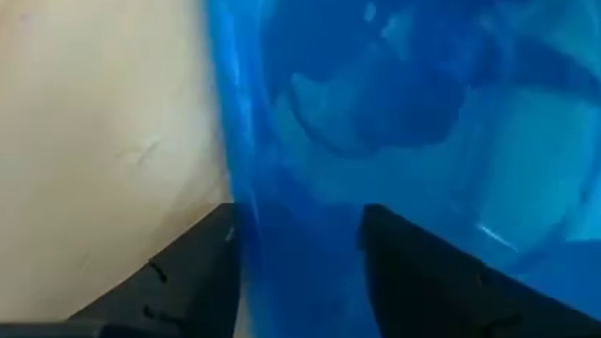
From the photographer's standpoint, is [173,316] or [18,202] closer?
[173,316]

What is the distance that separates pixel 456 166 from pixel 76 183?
10.5 cm

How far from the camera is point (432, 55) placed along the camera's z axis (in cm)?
13.8

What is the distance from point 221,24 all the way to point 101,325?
0.284 feet

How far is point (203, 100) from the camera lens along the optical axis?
0.368 ft

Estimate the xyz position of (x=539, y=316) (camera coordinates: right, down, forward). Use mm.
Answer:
(30, 19, 64)

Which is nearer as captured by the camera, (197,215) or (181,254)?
(181,254)

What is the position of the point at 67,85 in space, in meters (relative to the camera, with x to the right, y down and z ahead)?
(-0.050, -0.018, 0.099)

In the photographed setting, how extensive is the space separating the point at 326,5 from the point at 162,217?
0.067m

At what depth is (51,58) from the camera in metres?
0.097

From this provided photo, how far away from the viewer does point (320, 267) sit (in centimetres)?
12.7

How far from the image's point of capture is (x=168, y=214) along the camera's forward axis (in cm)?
10.9

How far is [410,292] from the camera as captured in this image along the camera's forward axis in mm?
84

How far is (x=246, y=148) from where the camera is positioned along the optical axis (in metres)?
0.113

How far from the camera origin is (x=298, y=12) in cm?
11.8

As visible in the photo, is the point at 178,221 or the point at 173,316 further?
the point at 178,221

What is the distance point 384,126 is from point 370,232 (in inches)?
1.56

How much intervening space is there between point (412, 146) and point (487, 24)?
0.045 m

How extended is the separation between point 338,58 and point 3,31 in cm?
7.7

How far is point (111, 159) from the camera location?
0.104m

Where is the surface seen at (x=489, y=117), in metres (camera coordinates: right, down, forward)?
(0.057, -0.016, 0.150)
